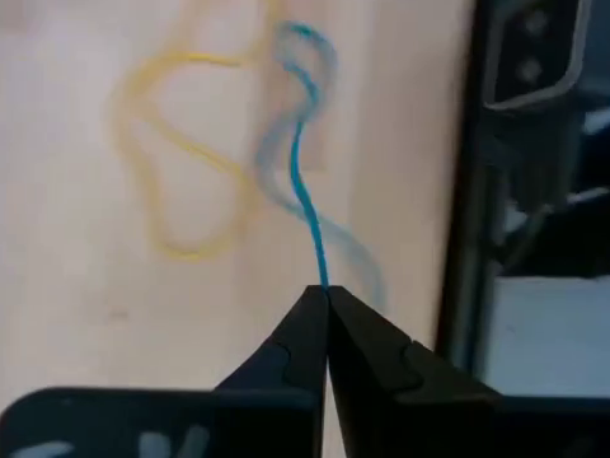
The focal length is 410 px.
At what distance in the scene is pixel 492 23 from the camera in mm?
185

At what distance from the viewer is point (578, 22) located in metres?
0.144

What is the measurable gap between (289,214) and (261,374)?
0.391 feet

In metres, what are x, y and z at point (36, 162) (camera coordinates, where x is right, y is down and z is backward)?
(-0.108, -0.027, -0.156)

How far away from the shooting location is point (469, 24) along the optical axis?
0.190 meters

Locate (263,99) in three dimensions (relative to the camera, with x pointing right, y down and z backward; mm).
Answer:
(-18, -54, -173)

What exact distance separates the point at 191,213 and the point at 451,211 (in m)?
0.116

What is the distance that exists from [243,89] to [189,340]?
108 millimetres

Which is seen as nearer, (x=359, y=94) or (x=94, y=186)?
(x=94, y=186)

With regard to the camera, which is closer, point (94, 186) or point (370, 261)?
point (94, 186)

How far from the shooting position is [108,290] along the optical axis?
0.163m

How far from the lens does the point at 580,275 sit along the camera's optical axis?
0.198 metres

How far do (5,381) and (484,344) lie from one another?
0.678 feet

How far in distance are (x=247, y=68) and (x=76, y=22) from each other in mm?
70

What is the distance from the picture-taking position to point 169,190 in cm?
16.7

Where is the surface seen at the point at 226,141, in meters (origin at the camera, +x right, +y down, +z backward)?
(-0.033, -0.036, -0.171)

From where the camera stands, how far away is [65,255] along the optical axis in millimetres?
160

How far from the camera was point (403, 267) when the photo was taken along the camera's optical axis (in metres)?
0.188

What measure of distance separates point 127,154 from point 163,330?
0.243 feet

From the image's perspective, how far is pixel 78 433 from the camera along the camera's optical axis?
3.5 cm

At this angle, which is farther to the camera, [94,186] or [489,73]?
[489,73]
